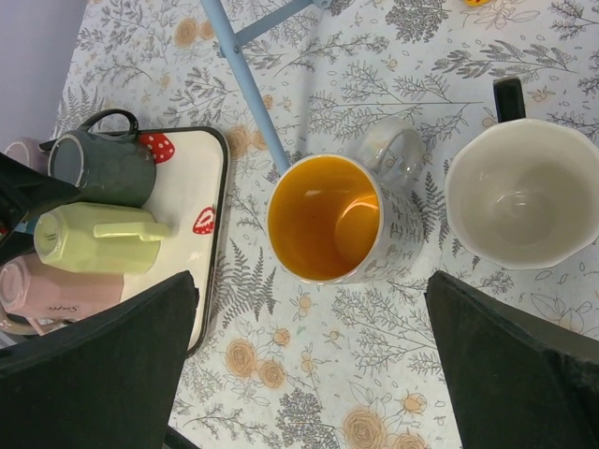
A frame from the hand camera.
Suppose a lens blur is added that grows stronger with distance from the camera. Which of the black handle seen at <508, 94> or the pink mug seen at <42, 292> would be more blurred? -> The pink mug
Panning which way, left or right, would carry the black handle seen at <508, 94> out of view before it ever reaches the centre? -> Left
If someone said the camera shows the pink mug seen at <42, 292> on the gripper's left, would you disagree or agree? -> Agree
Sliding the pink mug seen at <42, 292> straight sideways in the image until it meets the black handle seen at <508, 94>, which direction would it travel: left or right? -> Right
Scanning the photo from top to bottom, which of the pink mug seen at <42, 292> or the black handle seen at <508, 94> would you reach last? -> The pink mug
